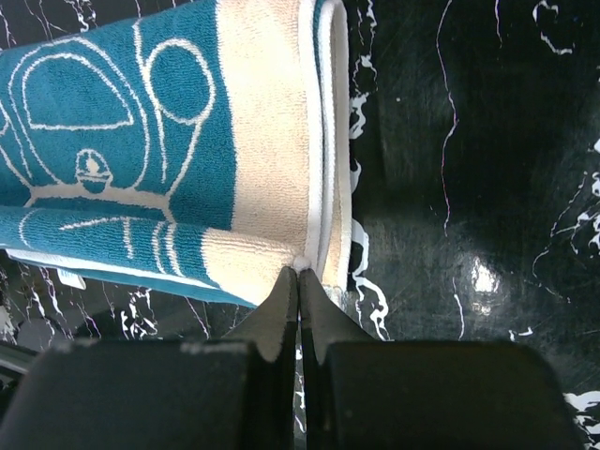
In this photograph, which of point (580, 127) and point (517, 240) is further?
point (517, 240)

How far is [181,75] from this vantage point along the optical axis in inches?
7.56

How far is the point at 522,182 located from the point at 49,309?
1.480ft

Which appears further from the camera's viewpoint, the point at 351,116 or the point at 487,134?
the point at 351,116

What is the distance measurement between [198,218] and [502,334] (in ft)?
0.577

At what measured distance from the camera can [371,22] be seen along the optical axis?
0.556ft

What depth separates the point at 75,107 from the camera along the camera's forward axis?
238 mm

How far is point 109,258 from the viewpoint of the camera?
0.181m

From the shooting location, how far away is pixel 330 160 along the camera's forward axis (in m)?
0.166

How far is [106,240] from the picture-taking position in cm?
18.0

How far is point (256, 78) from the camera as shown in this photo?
0.174m

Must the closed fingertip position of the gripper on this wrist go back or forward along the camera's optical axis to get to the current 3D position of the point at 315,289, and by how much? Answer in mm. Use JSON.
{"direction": "back", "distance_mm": 32}

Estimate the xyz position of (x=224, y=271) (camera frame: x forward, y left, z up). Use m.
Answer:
(0.156, 0.034, -0.018)

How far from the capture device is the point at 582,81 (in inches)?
5.64

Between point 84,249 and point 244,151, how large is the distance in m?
0.096

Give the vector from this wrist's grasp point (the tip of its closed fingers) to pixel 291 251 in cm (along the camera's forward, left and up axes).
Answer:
(0.1, 0.3, 1.0)

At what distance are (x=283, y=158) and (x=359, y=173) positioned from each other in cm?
4.2

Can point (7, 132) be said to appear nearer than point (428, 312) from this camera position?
No

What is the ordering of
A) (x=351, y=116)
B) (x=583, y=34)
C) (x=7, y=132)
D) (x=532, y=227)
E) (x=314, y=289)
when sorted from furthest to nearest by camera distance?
(x=7, y=132) → (x=351, y=116) → (x=532, y=227) → (x=583, y=34) → (x=314, y=289)

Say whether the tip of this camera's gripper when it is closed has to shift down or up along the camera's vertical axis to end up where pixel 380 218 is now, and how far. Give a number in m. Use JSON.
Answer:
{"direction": "up", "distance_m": 0.025}

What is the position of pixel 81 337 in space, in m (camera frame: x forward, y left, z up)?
(0.381, 0.233, -0.113)

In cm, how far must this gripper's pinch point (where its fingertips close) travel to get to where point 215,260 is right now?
3.7

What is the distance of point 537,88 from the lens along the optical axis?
150 millimetres

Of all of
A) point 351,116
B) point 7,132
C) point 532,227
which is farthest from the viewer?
point 7,132

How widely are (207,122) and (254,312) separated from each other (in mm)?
132

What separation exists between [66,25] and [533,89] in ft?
0.962

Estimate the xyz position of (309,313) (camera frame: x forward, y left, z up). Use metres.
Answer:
(0.096, -0.002, -0.022)
